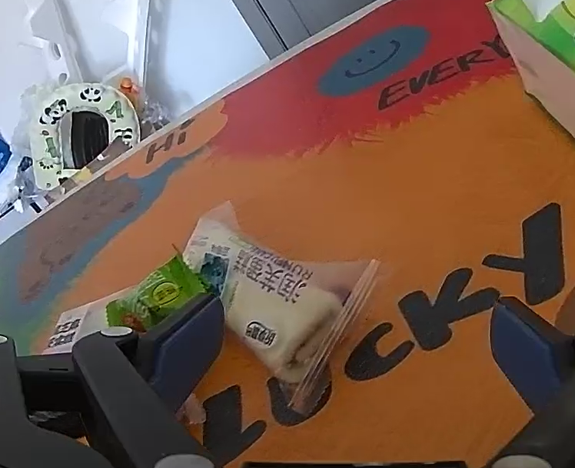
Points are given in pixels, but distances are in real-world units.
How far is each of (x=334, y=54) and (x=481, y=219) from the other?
0.908 feet

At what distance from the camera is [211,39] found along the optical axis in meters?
1.87

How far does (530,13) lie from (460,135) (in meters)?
0.09

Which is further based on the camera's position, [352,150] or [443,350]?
[352,150]

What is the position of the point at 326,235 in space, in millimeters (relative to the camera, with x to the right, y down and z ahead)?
(20, 1, 290)

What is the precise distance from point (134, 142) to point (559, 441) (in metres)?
1.80

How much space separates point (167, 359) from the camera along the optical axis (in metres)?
0.11

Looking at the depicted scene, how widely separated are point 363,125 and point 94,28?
174.7cm

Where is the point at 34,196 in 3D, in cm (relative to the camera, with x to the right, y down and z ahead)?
(-85.7, -10.5, 180.3)

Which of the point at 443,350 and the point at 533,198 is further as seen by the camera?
the point at 533,198

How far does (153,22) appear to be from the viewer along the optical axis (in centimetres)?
182.2

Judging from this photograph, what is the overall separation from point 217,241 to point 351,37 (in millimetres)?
276

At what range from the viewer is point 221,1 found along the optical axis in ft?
5.89

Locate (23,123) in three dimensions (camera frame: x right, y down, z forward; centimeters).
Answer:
(-86.3, -33.1, 169.8)

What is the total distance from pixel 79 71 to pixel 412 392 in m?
1.87

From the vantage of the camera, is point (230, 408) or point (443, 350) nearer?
point (443, 350)

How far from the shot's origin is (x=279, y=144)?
0.40m

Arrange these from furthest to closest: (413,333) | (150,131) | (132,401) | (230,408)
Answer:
(150,131)
(230,408)
(413,333)
(132,401)

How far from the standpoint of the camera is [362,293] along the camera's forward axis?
21.7cm

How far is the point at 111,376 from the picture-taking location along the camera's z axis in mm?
84

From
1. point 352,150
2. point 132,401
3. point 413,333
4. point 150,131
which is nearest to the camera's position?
point 132,401

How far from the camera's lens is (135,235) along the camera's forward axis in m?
0.42

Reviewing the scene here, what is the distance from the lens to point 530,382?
0.346ft
